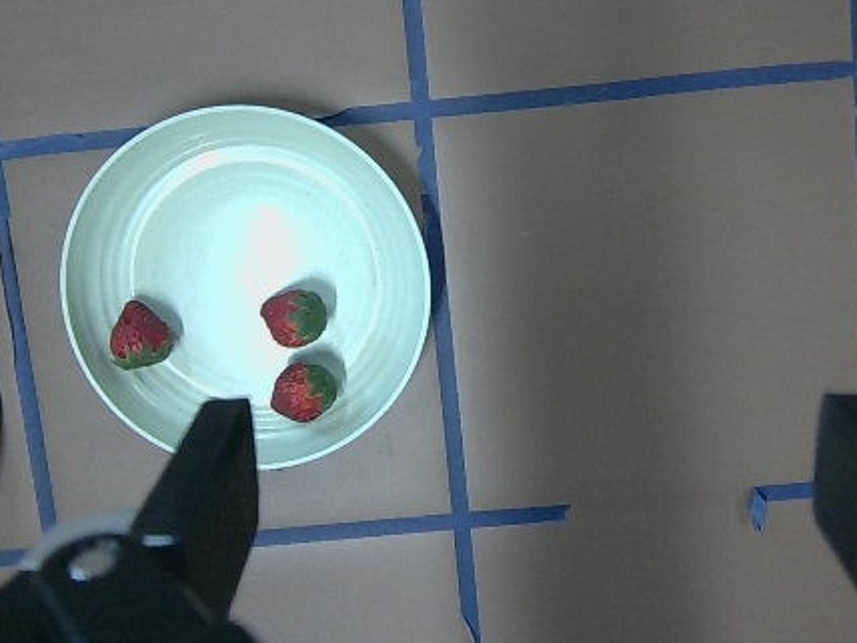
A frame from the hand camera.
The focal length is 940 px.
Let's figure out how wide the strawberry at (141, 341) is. approx. 3.1 cm
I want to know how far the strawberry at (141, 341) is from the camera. approx. 49.5 cm
